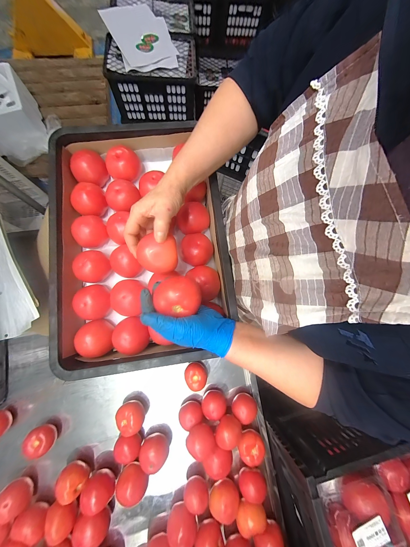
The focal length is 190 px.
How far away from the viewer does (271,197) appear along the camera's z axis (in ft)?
0.769

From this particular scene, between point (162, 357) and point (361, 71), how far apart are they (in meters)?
0.413

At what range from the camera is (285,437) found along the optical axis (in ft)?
1.525

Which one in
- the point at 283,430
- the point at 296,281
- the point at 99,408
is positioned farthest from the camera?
the point at 99,408

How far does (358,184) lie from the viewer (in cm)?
15.5

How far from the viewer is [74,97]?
6.140ft

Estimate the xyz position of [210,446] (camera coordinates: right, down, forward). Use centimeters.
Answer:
(1.4, 42.1, 46.3)

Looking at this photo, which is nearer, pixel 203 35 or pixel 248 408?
pixel 248 408

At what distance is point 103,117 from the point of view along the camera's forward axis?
1.678 m

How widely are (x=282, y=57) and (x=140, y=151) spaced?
13.18 inches

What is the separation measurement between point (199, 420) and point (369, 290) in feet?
1.730

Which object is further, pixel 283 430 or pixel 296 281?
pixel 283 430

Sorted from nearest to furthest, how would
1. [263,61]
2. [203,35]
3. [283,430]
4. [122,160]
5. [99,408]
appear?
[263,61], [122,160], [283,430], [99,408], [203,35]

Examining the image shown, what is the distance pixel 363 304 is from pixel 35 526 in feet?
2.622

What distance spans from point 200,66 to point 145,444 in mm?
2338

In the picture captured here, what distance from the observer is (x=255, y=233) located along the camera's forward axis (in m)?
0.275

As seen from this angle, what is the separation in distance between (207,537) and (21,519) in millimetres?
437

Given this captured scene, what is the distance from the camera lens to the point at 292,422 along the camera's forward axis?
20.17 inches

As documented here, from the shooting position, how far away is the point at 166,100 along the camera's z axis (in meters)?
1.173

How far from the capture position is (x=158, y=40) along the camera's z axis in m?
1.100

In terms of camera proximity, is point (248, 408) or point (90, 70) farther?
point (90, 70)

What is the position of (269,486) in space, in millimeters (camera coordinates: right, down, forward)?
(186, 609, 544)

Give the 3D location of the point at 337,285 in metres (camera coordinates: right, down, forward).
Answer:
(0.127, 0.011, 0.182)
